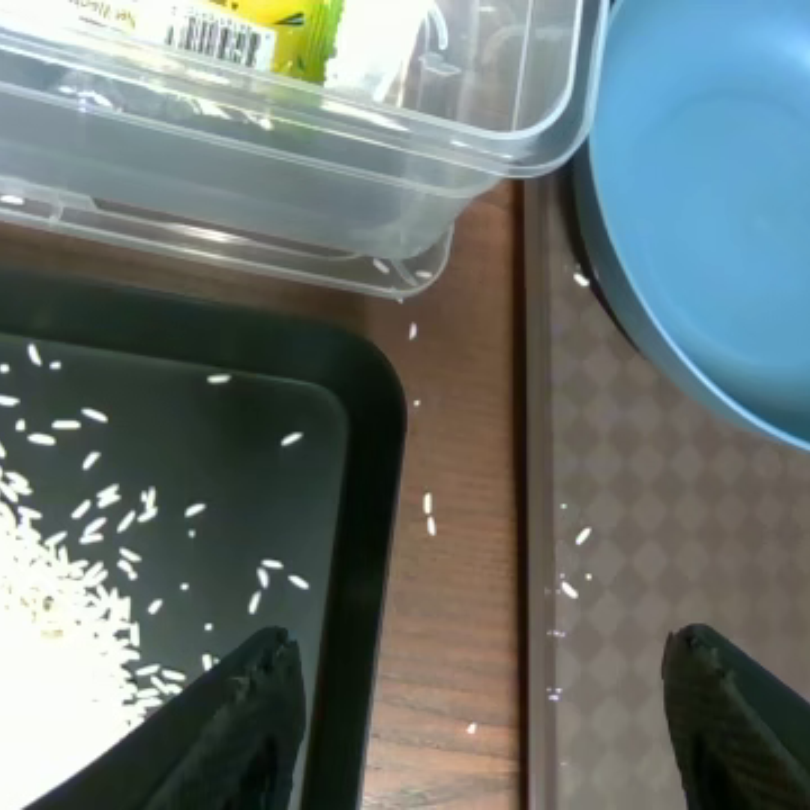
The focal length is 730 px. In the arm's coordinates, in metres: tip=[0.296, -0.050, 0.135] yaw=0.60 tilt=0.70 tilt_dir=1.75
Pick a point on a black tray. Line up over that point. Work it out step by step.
Black tray: at (300, 498)
Where the gripper would land: (323, 588)
Offset right in the picture ≈ -0.009 m
Offset up in the picture ≈ 0.028 m
Picture right, in the arm's axes = (cos(yaw), sin(yaw)) = (cos(0.60), sin(0.60)) = (0.825, 0.565)
Picture up, in the arm's axes = (-sin(yaw), cos(yaw)) = (-0.565, 0.825)
Move = offset right × picture right + offset up × picture up = -0.009 × (0.825, 0.565) + 0.028 × (-0.565, 0.825) = (-0.023, 0.018) m
Target = tip + move = (0.296, -0.050) + (-0.023, 0.018) = (0.273, -0.032) m
Distance to move = √((-0.023)² + 0.018²) = 0.029 m
Lined up to begin with (within 0.02 m)? 0.029 ≥ 0.02, so no
